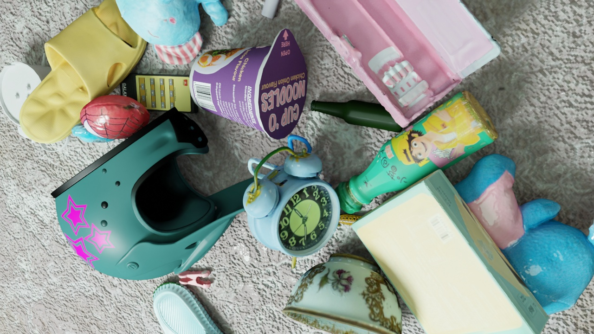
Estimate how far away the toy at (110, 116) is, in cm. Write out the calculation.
Edges: (75, 125), (147, 123)
Physical size ≈ 11.1 cm
Apparent size = √((147 - 75)² + (125 - 123)²) = 72 px
Focal length ≈ 430 px
Depth = focal length · physical size / apparent size = 430 · 11.1 / 72 = 66.3 cm
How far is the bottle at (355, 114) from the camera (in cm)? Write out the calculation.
Edges: (310, 109), (398, 124)
Physical size ≈ 11.7 cm
Apparent size = √((398 - 310)² + (124 - 109)²) = 89 px
Depth = focal length · physical size / apparent size = 430 · 11.7 / 89 = 56.5 cm
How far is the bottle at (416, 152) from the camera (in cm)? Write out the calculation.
Edges: (338, 197), (486, 111)
Physical size ≈ 21.4 cm
Apparent size = √((486 - 338)² + (197 - 111)²) = 171 px
Depth = focal length · physical size / apparent size = 430 · 21.4 / 171 = 53.8 cm
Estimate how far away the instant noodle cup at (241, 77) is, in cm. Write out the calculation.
Edges: (189, 83), (307, 83)
Physical size ≈ 15.5 cm
Apparent size = 307 - 189 = 118 px
Depth = focal length · physical size / apparent size = 430 · 15.5 / 118 = 56.5 cm
